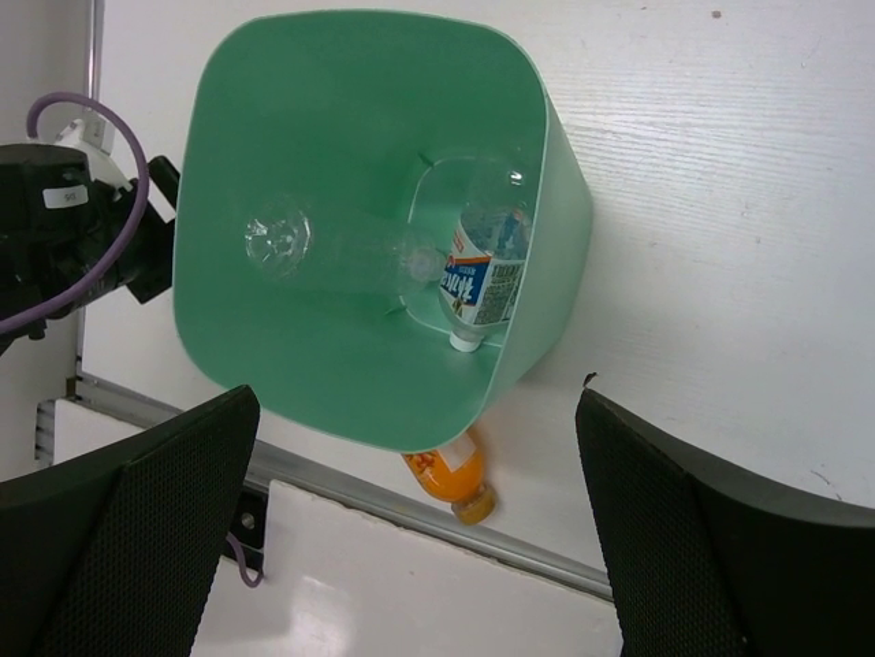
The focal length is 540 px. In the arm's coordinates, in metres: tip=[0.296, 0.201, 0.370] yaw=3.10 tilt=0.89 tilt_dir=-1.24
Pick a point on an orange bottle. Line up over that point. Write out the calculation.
Orange bottle: pixel (451, 472)
Where the gripper would land: (593, 328)
Error right in the image ≈ -0.110 m
Error up in the image ≈ -0.130 m
Image right, in the arm's axes = (cos(yaw), sin(yaw)) = (cos(3.10), sin(3.10)) = (-0.999, 0.042)
Image up, in the arm's axes = (-sin(yaw), cos(yaw)) = (-0.042, -0.999)
Move = error right × image right + error up × image up = -0.110 × (-0.999, 0.042) + (-0.130) × (-0.042, -0.999) = (0.115, 0.125) m
Goal = tip + move = (0.296, 0.201) + (0.115, 0.125) = (0.411, 0.326) m
Length of the move = √(0.115² + 0.125²) = 0.170 m
Lined up to begin with (within 0.02 m)? 0.170 ≥ 0.02, so no
